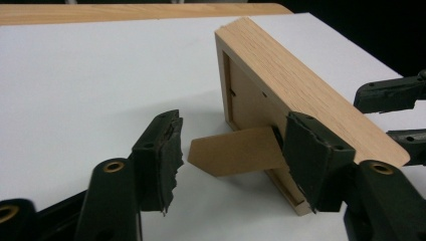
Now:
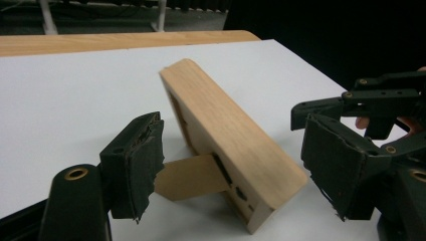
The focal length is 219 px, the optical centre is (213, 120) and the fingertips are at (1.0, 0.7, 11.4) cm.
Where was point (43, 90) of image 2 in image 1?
[78, 59]
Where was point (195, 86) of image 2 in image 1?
[259, 47]
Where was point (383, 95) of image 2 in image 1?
out of view
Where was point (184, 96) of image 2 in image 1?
[247, 58]
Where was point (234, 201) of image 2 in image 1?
[282, 180]
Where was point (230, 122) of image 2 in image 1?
[306, 87]
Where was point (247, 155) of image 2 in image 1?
[330, 125]
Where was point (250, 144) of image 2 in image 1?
[333, 112]
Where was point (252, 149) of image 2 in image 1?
[336, 117]
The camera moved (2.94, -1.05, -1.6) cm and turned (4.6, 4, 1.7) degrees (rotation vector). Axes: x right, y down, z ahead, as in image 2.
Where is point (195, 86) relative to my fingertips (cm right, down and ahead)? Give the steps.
Same point in image 1: (259, 47)
Lens distortion: small
Corrected for the turn = (259, 47) rotated by (-4.6, -4, -1.7) degrees = (241, 66)
Disparity in x = 241 - 195 = 46 px
Pixels from centre = 241 - 213 = 28 px
Depth = (focal length * move right - pixels from centre * move ahead) / disparity = (219 * 2.94 - 28 * (-1.6)) / 46 = (643.86 - (-44.8)) / 46 = 688.66 / 46 = 15.0 cm
Right of the camera = (x - centre x) * depth / focal length = (195 - 213) * 15.0 / 219 = -1.2 cm
Down from the camera = (y - centre y) * depth / focal length = (86 - 120) * 15.0 / 219 = -2.3 cm
Offset = (right, down, depth) - fingertips = (-1.2, -2.3, 15.0) - (1.0, 0.7, 11.4) = (-2.2, -3.0, 3.6) cm
Between the fingers? no
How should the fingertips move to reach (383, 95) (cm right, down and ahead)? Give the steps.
Same point in image 1: out of view, so can't triangulate
Depth by eye ≈ 16.6 cm
Right of the camera ≈ 13.1 cm
Down from the camera ≈ -1.9 cm
Offset = (right, down, depth) - fingertips = (13.1, -1.9, 16.6) - (1.0, 0.7, 11.4) = (12.1, -2.6, 5.2) cm
Between the fingers? no
